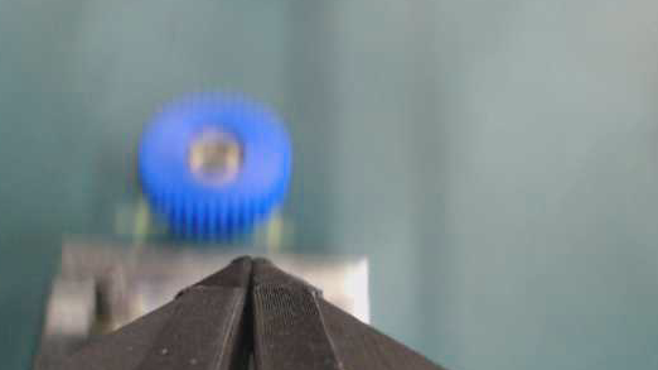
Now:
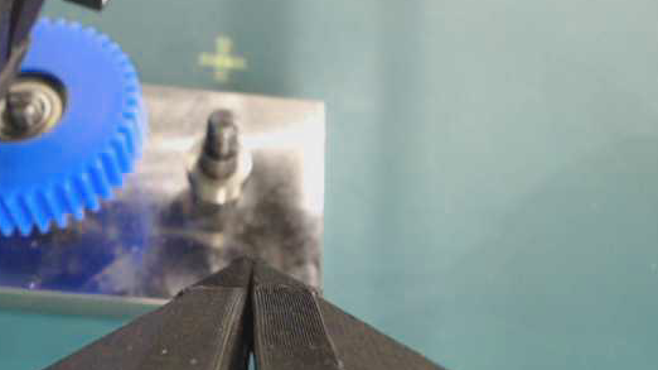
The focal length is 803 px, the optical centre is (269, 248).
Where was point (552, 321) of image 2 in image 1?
out of view
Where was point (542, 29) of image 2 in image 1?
[563, 196]
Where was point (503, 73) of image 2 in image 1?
[529, 237]
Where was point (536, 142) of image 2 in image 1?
[563, 299]
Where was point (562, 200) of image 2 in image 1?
[591, 353]
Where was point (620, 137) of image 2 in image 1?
[642, 293]
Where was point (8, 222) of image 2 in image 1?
out of view
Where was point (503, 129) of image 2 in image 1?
[532, 288]
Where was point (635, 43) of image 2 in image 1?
[650, 206]
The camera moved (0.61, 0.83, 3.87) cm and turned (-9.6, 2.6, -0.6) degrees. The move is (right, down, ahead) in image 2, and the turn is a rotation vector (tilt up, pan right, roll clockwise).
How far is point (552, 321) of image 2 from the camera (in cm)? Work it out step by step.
Same point in image 1: out of view, so can't triangulate
Estimated depth ~ 34.3 cm
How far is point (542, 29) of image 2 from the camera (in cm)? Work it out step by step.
Same point in image 1: (563, 196)
Lens distortion: small
Without the rotation = (563, 196) rotated by (9.6, -2.6, 0.6) degrees = (530, 63)
Disparity in y = 63 - 29 = 34 px
Pixels from centre = 63 - 248 = -185 px
Depth = (focal length * move down - pixels from centre * move ahead) / disparity = (803 * 0.83 - (-185) * 3.87) / 34 = (666.49 - (-715.95)) / 34 = 1382.44 / 34 = 40.7 cm
